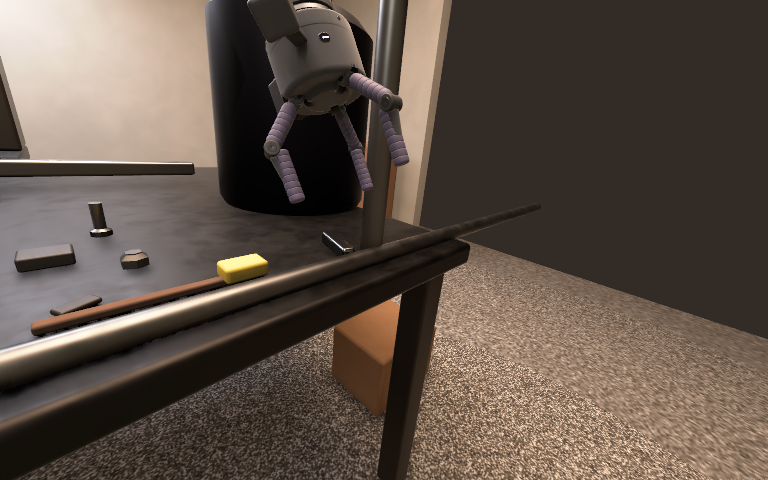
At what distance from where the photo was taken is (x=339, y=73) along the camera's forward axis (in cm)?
24.8

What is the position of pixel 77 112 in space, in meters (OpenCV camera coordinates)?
(-1.938, -0.806, 1.826)

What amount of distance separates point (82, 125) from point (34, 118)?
19.8 centimetres

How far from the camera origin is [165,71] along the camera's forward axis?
2071 millimetres

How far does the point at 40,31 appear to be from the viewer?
163.8 cm

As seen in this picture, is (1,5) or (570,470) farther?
(1,5)

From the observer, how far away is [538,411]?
1.177 meters

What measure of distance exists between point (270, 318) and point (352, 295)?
113 mm

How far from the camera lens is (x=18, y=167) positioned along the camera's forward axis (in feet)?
2.255

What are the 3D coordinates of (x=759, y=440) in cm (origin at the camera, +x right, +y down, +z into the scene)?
(149.9, 80.0, 115.3)

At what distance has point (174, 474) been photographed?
0.842 meters

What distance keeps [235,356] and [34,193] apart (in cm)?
79.2

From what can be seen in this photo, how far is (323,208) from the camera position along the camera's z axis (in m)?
0.724

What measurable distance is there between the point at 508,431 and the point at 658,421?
0.676 metres

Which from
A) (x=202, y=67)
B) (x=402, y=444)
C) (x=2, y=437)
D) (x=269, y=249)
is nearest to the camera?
(x=2, y=437)

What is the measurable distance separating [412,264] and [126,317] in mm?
372

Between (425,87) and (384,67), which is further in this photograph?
(425,87)

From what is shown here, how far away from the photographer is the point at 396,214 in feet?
8.649

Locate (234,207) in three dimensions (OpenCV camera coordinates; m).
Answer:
(-0.376, -0.082, 0.727)

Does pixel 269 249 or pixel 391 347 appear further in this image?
pixel 391 347

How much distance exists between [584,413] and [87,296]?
5.204 feet

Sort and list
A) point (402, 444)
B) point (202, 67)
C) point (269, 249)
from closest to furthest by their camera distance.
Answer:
1. point (269, 249)
2. point (402, 444)
3. point (202, 67)

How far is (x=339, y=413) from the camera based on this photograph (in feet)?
3.540
